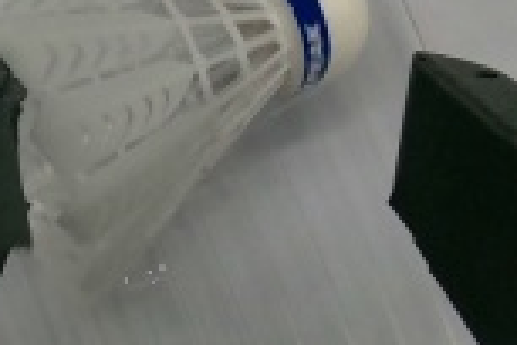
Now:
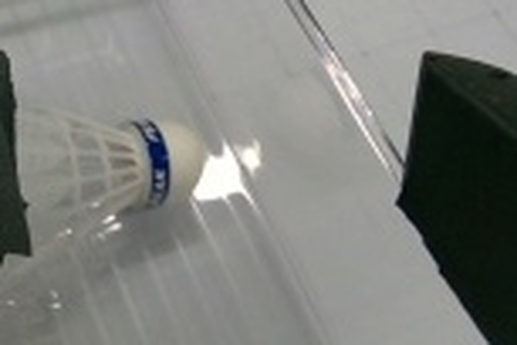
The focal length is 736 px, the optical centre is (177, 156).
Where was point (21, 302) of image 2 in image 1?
[114, 228]
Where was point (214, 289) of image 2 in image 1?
[372, 204]
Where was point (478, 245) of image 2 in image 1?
on the gripper
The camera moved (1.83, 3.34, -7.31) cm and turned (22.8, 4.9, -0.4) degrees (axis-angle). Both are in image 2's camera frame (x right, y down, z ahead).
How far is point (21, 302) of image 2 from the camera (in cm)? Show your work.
In image 1: (114, 228)
Lens distortion: small
Without the rotation = (114, 228) rotated by (-22.8, -4.9, 0.4) degrees = (35, 556)
Parallax in y = 556 − 302 = 254 px
Pixels from centre = 556 − 156 = 400 px
Depth = (focal length × move down − pixels from centre × move ahead) ÷ parallax = (736 × 3.34 − 400 × (-7.31)) ÷ 254 = (2458.24 − (-2924)) ÷ 254 = 5382.24 ÷ 254 = 21.2 cm
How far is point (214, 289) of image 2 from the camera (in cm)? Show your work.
In image 1: (372, 204)
Lens distortion: small
Without the rotation = (372, 204) rotated by (-22.8, -4.9, 0.4) degrees = (322, 521)
Parallax in y = 521 − 289 = 232 px
Pixels from centre = 521 − 156 = 365 px
Depth = (focal length × move down − pixels from centre × move ahead) ÷ parallax = (736 × 3.34 − 365 × (-7.31)) ÷ 232 = (2458.24 − (-2668.15)) ÷ 232 = 5126.39 ÷ 232 = 22.1 cm
